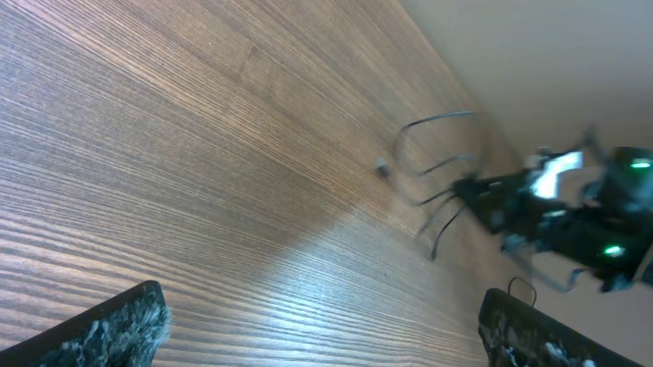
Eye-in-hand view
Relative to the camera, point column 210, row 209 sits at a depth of 28.5 centimeters.
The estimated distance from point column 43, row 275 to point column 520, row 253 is 96.2 centimeters.
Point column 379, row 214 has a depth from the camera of 45.2 centimeters.
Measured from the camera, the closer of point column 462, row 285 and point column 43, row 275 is point column 43, row 275.
